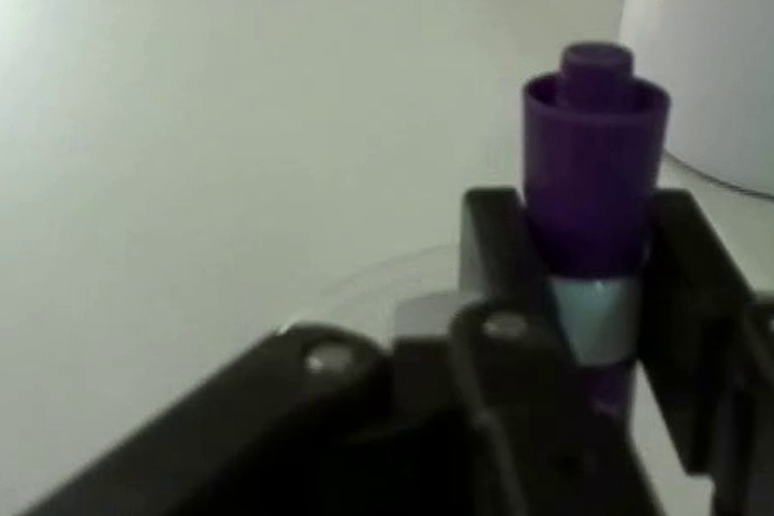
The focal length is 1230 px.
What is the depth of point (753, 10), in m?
0.299
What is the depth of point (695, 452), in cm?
14.0
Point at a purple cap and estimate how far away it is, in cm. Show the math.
Pixel: (590, 106)
Opposite edges: (593, 278), (597, 43)
Size in the image = √((597 - 593)² + (278 - 43)²) = 235 px
Actual size ≈ 3.0 cm
Depth = focal length · actual size / size in the image = 1230 · 3.0 / 235 = 15.7 cm
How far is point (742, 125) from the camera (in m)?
0.323
